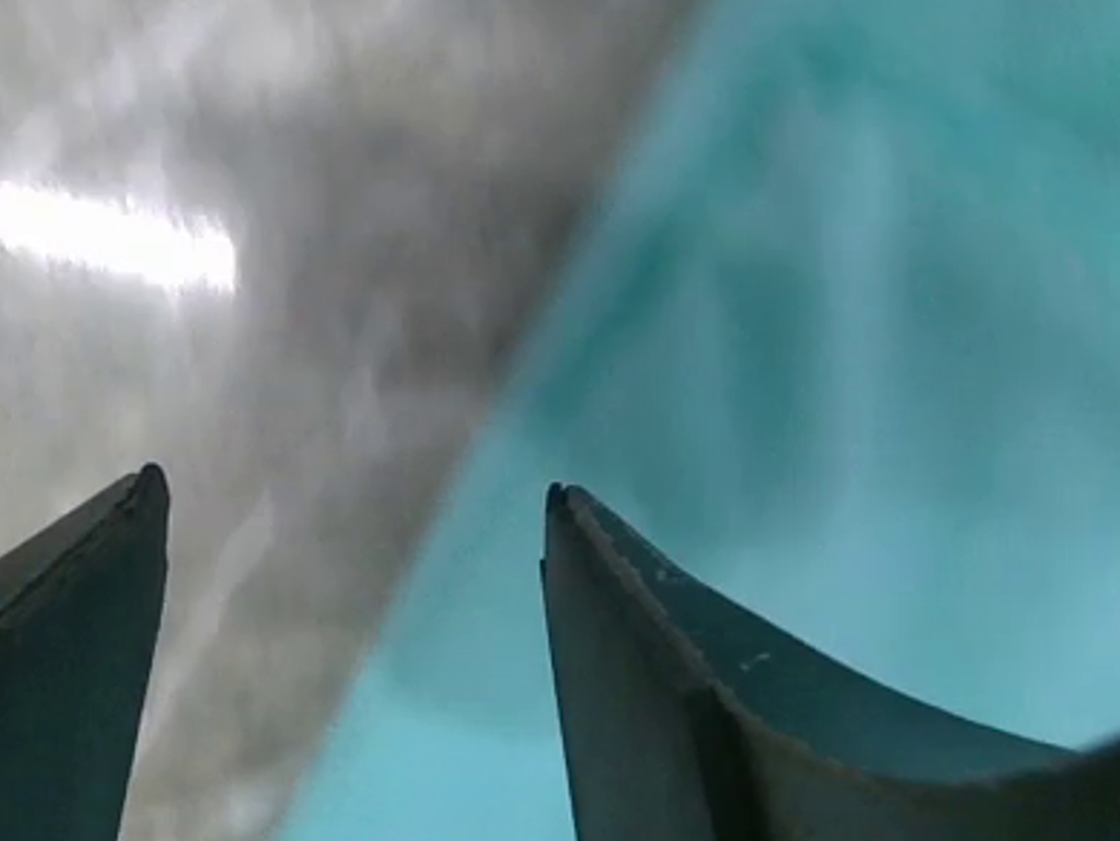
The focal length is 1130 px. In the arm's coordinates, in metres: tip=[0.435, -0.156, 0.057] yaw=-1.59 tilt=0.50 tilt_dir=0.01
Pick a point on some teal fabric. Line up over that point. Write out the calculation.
Teal fabric: at (929, 328)
Spot straight below the gripper: (371, 373)
Gap right in the picture ≈ 0.091 m
Gap up in the picture ≈ 0.012 m
Picture right, in the arm's axes = (cos(yaw), sin(yaw)) = (cos(-1.59), sin(-1.59)) = (-0.019, -1.000)
Picture up, in the arm's axes = (-sin(yaw), cos(yaw)) = (1.000, -0.019)
Move = gap right × picture right + gap up × picture up = 0.091 × (-0.019, -1.000) + 0.012 × (1.000, -0.019) = (0.010, -0.091) m
Target = tip + move = (0.435, -0.156) + (0.010, -0.091) = (0.445, -0.247) m
Length of the move = √(0.010² + (-0.091)²) = 0.092 m
Lined up before moving (within 0.02 m)? 0.092 ≥ 0.02, so no
